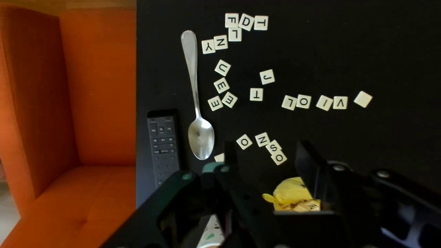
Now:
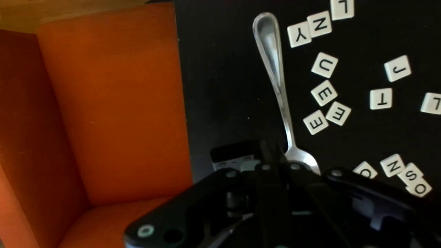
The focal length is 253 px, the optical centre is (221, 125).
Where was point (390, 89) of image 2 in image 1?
[261, 89]
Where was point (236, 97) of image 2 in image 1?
[167, 79]
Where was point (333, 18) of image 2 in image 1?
[229, 39]
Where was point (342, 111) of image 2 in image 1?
[232, 98]
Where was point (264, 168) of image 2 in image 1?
on the gripper
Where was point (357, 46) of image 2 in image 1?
[242, 59]
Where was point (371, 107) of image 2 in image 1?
[250, 99]
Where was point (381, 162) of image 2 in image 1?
[255, 136]
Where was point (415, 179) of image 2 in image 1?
[276, 151]
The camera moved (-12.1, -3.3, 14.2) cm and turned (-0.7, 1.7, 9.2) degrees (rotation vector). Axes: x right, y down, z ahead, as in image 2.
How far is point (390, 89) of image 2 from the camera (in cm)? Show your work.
In image 1: (261, 89)
Lens distortion: small
Corrected for the turn = (261, 89) rotated by (0.7, -1.7, -9.2) degrees = (247, 81)
Disparity in x = 247 - 390 = -143 px
Pixels from centre = 247 - 221 = 26 px
Depth = (focal length * move right - pixels from centre * move ahead) / disparity = (253 * (-12.1) - 26 * 14.2) / (-143) = (-3061.3 - 369.2) / (-143) = -3430.5 / (-143) = 24.0 cm
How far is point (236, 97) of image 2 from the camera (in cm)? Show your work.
In image 1: (167, 79)
Lens distortion: small
Corrected for the turn = (167, 79) rotated by (0.7, -1.7, -9.2) degrees = (152, 85)
Disparity in x = 152 - 236 = -84 px
Pixels from centre = 152 - 221 = -69 px
Depth = (focal length * move right - pixels from centre * move ahead) / disparity = (253 * (-12.1) - (-69) * 14.2) / (-84) = (-3061.3 - (-979.8)) / (-84) = -2081.5 / (-84) = 24.8 cm
